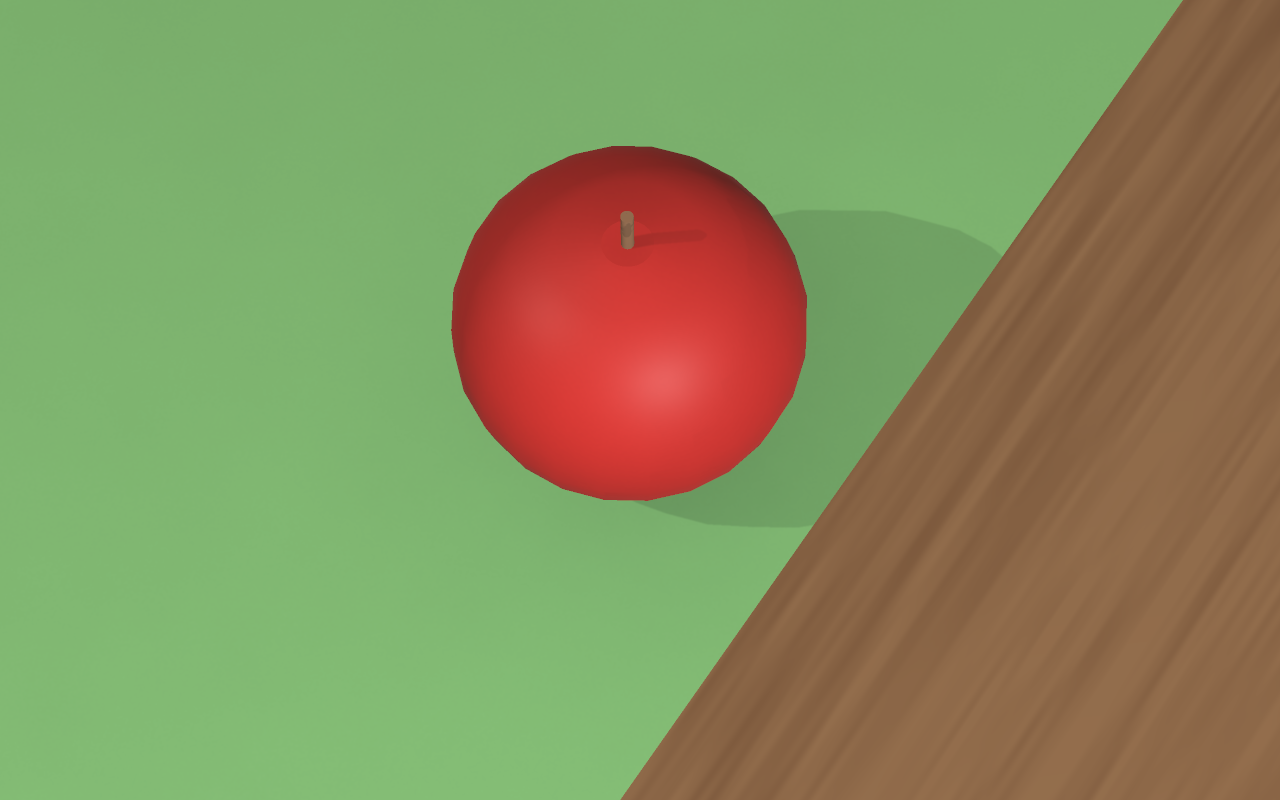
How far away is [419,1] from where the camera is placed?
77.8 cm

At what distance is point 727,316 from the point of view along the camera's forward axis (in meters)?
0.678

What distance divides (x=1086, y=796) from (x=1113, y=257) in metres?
0.065

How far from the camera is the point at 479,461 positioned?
729 mm

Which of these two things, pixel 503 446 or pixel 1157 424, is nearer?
pixel 1157 424

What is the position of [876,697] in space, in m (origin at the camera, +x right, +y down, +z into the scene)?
(0.025, 0.032, 0.389)

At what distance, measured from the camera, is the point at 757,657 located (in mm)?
391

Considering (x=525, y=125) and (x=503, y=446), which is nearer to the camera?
(x=503, y=446)

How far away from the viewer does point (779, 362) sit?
68.9 centimetres

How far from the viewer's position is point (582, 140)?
76.3 centimetres

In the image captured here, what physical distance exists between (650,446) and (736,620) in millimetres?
50

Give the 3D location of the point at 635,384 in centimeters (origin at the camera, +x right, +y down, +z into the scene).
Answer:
(-0.1, -0.3, 67.5)

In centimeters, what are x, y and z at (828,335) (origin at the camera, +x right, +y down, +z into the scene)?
(3.9, -1.3, 74.1)

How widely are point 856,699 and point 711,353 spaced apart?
0.292 m

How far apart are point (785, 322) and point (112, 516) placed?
14.3 cm

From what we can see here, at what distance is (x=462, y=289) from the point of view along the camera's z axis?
0.695 metres

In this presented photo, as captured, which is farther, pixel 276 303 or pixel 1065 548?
pixel 276 303

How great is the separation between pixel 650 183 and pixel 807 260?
72mm

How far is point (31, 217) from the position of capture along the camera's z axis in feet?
2.478

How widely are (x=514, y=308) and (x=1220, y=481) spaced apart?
29.5 cm

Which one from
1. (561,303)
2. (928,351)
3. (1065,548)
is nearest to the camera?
(1065,548)

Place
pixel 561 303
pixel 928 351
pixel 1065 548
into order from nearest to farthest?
pixel 1065 548, pixel 561 303, pixel 928 351

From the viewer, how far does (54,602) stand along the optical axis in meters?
0.716
